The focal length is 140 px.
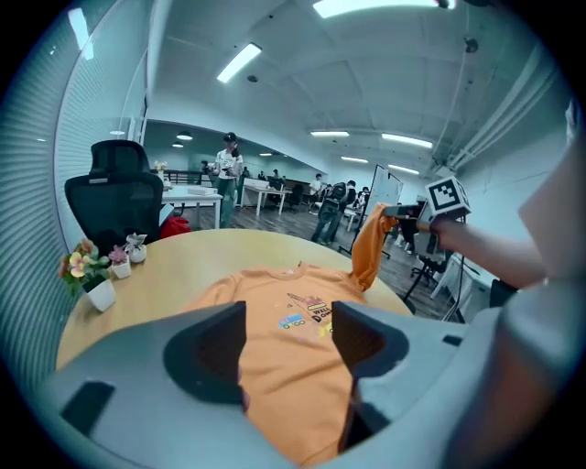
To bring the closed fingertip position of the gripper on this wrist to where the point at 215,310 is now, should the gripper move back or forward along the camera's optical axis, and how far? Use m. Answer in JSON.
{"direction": "back", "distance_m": 0.044}

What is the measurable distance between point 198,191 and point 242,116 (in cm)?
321.1

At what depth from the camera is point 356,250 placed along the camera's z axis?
1.258ft

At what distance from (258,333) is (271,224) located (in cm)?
310.7

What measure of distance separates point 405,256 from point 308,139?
5218mm

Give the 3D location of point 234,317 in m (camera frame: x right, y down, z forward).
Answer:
(-0.033, 0.050, 0.072)

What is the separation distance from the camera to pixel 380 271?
212.4 centimetres

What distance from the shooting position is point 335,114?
3268mm

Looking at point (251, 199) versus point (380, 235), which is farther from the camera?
point (251, 199)

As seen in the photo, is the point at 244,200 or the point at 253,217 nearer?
the point at 253,217

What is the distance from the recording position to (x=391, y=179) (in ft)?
7.097

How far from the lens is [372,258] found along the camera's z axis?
34.4 cm

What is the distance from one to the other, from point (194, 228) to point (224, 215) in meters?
0.861

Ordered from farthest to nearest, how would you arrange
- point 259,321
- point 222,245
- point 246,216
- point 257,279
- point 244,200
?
point 244,200 → point 246,216 → point 222,245 → point 257,279 → point 259,321

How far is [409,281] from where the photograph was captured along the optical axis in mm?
1943

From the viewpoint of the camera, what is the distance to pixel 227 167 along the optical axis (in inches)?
64.72

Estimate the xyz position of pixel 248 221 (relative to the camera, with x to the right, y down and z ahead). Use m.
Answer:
(-0.985, -0.308, 3.151)

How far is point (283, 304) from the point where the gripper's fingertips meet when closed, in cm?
24.1

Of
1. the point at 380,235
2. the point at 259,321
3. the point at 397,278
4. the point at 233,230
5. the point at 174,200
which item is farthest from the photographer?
the point at 397,278

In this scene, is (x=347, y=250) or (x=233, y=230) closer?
(x=233, y=230)

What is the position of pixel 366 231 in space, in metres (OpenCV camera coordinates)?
(0.208, -0.008, 0.348)

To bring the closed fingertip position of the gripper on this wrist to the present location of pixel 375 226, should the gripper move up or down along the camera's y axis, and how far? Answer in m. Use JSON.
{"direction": "up", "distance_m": 0.073}

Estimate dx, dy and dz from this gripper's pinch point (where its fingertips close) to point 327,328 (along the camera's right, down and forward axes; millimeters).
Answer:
(75, 159, 160)

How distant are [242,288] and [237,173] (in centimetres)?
181.2

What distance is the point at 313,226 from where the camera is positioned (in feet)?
12.757

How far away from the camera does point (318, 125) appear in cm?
419.2

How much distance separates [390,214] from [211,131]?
14.108ft
